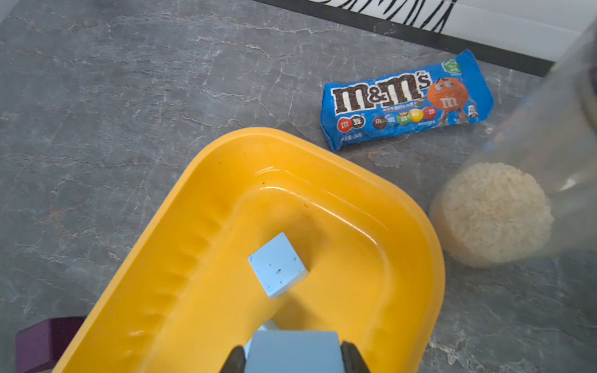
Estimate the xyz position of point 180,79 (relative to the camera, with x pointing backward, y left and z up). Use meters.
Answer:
(-0.292, 0.125, 0.105)

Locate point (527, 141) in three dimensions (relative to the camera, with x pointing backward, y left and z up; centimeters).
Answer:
(-10.7, -8.6, 1.6)

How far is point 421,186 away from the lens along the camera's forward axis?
22.1 cm

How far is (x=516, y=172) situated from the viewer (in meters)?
0.115

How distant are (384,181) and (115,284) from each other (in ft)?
0.546

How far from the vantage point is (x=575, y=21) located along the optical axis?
0.789 feet

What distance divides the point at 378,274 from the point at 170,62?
11.42 inches

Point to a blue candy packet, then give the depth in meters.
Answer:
(406, 99), 0.236 meters

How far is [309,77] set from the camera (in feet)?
0.889

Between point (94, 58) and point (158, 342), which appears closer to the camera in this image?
point (158, 342)

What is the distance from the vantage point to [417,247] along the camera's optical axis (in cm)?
15.6

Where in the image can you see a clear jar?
(570, 158)

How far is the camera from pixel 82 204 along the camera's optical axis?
257 millimetres

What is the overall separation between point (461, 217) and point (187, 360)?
0.211 meters

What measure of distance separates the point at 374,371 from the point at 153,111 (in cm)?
28.9

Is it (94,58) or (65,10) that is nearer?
(94,58)

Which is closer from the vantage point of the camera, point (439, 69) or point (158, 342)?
point (158, 342)

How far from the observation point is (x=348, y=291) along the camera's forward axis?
197mm

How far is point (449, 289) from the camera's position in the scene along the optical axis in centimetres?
19.4
